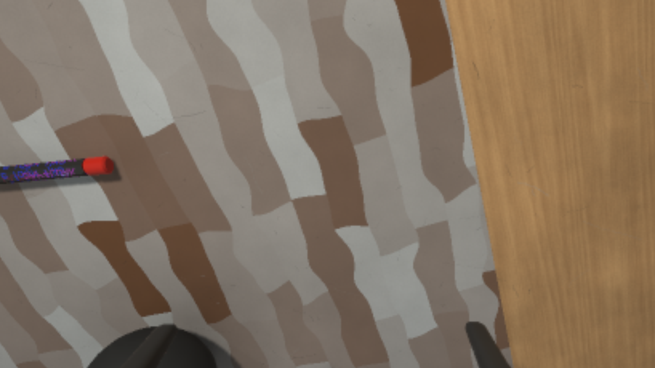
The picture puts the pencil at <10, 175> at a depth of 206 millimetres.
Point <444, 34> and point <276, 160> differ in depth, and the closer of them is point <444, 34>.
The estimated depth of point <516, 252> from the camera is 209 millimetres.
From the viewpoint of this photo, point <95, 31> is 187 millimetres away.
